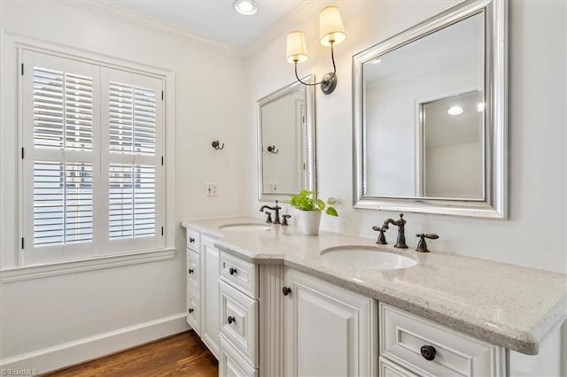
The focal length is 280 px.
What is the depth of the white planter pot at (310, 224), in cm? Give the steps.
Edges: (310, 210), (310, 235)
Physical size ~ 14.2 cm
Size in the image = 235 - 210 = 25 px
Depth = focal length * physical size / size in the image = 280 * 14.2 / 25 = 159.0 cm
